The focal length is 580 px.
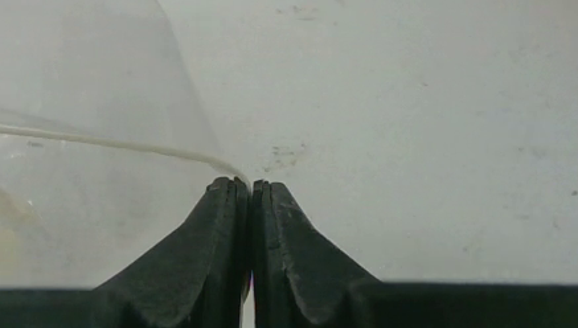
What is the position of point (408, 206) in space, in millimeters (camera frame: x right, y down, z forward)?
(82, 29, 407)

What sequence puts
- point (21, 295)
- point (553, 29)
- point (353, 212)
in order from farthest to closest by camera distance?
1. point (553, 29)
2. point (353, 212)
3. point (21, 295)

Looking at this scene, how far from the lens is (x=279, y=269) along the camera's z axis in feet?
0.278

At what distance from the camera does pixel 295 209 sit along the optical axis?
11.9 centimetres

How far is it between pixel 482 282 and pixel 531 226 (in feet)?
0.183

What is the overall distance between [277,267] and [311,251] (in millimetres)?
11

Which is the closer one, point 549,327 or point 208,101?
point 549,327

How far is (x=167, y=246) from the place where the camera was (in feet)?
0.317

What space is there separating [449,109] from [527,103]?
0.198 ft

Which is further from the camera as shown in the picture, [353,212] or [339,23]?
[339,23]

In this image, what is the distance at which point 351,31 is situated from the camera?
1.584 feet

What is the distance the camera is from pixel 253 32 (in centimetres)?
48.4

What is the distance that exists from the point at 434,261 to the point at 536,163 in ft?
0.361

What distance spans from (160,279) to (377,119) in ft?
1.220

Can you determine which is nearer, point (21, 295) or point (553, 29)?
point (21, 295)

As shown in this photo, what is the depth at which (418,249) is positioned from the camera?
392 mm

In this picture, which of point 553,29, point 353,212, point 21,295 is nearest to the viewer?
point 21,295

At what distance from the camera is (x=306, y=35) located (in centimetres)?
48.1

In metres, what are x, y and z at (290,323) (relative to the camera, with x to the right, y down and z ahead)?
(0.000, 0.020, 0.074)

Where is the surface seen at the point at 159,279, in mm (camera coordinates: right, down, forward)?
(-19, 16, 83)

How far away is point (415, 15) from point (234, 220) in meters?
0.413

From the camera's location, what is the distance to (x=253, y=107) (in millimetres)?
447

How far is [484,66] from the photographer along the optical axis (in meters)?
0.464
